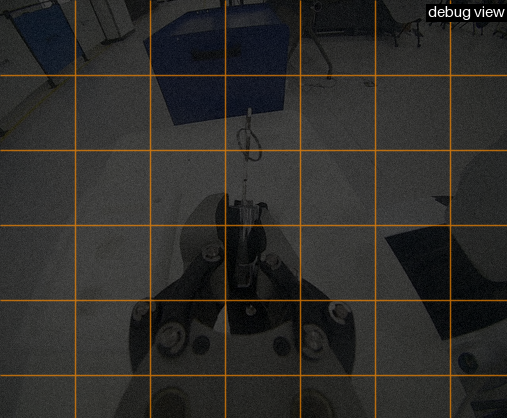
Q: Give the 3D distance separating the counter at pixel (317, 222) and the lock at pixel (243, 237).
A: 27.9 centimeters
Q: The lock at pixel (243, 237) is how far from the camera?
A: 10.8 centimeters
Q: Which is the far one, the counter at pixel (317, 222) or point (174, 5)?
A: point (174, 5)
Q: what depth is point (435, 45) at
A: 289.6 centimeters
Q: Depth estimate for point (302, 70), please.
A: 238.6 centimeters
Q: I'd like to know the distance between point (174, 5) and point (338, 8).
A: 518.0 centimeters
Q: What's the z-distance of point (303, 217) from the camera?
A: 35.9 centimeters
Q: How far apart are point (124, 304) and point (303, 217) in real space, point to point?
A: 32.2 centimeters
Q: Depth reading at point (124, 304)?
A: 25.9 centimeters
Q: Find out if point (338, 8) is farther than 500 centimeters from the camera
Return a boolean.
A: false
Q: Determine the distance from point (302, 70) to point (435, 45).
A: 292.2 centimeters
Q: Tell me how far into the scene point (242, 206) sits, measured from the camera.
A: 11.5 centimeters
